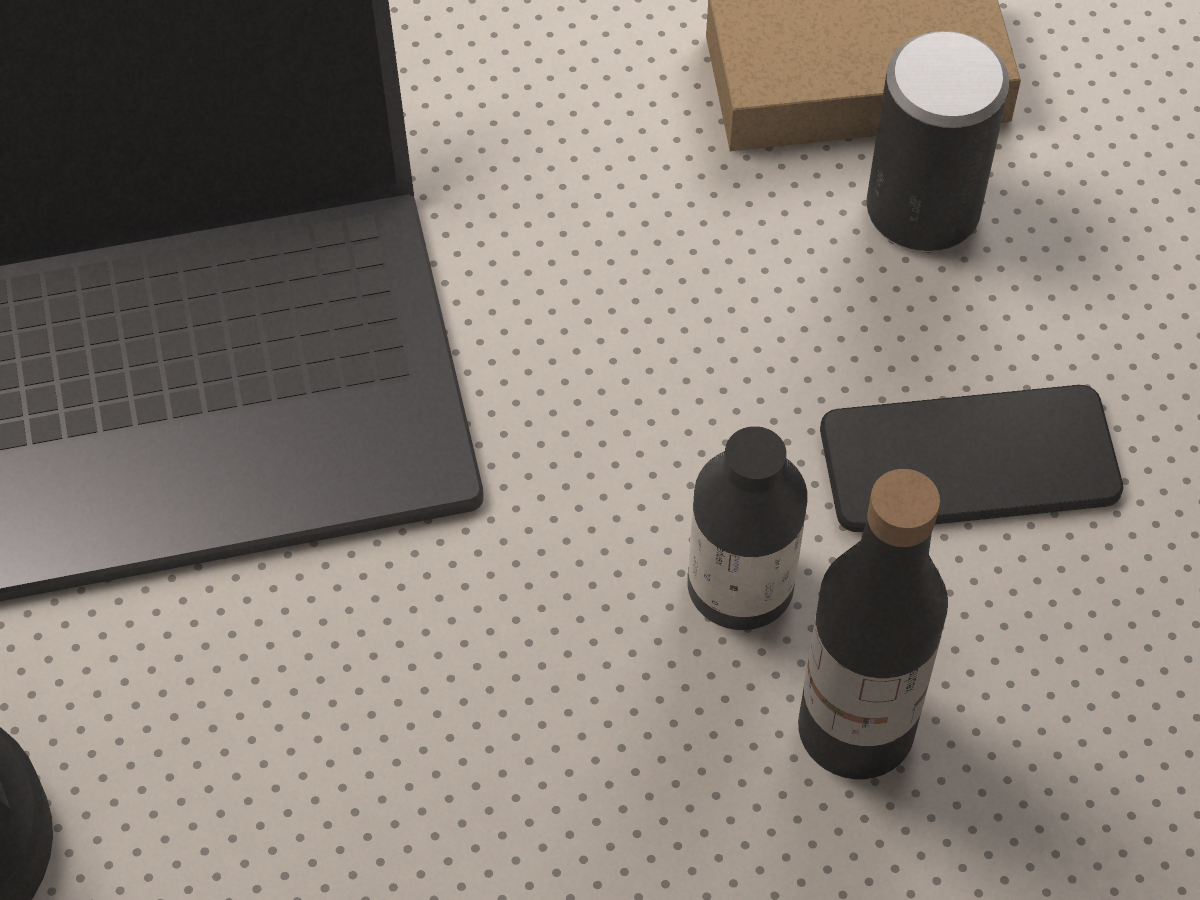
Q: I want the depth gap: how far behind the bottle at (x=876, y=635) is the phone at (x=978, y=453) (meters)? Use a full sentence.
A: The additional distance from the camera to the phone at (x=978, y=453), beyond the bottle at (x=876, y=635), is 0.22 m.
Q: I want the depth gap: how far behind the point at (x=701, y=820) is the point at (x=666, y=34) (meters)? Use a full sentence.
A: The additional distance from the camera to the point at (x=666, y=34), beyond the point at (x=701, y=820), is 0.26 m.
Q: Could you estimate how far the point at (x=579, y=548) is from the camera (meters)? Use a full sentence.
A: The point at (x=579, y=548) has a depth from the camera of 1.39 m.
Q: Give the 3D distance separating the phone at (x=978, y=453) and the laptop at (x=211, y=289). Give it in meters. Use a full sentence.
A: A straight line from the phone at (x=978, y=453) to the laptop at (x=211, y=289) would be 0.43 m long.
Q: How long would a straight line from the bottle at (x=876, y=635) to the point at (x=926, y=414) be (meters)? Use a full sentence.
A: Measured point to point, the bottle at (x=876, y=635) and the point at (x=926, y=414) are 0.26 m apart.
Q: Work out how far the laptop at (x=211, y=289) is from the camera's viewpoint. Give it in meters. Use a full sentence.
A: Measured from the camera, the laptop at (x=211, y=289) is 1.46 m away.
